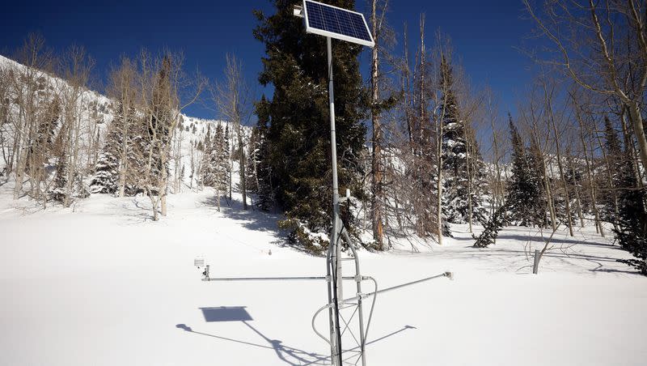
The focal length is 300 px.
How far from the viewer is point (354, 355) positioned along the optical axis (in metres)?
3.41

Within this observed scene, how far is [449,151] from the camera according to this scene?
82.6 ft

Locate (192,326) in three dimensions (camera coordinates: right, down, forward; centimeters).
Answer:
(-196, 214, 441)

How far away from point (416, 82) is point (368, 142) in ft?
22.5

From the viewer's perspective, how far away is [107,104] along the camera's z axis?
22328mm

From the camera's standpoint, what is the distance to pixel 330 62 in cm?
298

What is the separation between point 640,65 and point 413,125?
8.57 m

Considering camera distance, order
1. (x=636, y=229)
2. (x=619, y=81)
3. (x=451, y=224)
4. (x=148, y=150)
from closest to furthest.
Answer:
1. (x=636, y=229)
2. (x=619, y=81)
3. (x=148, y=150)
4. (x=451, y=224)

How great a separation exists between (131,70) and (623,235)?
22657mm

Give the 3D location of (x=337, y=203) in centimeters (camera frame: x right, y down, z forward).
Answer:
(14, 20, 284)

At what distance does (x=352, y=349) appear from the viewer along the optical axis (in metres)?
3.56

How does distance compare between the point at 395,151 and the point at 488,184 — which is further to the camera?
the point at 488,184

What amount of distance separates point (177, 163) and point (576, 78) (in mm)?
29972

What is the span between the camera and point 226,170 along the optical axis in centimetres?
4103

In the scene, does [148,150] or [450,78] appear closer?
[450,78]

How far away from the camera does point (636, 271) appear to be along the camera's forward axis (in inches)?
280

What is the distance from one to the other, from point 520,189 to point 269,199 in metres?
24.5

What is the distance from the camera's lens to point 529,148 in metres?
21.2

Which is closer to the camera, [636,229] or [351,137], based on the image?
[636,229]

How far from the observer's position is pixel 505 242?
14.5 meters

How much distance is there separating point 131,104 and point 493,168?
3362 centimetres

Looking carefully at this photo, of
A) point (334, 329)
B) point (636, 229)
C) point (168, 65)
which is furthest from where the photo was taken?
point (168, 65)

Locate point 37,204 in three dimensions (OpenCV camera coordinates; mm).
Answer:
(-17570, 1317, 18156)
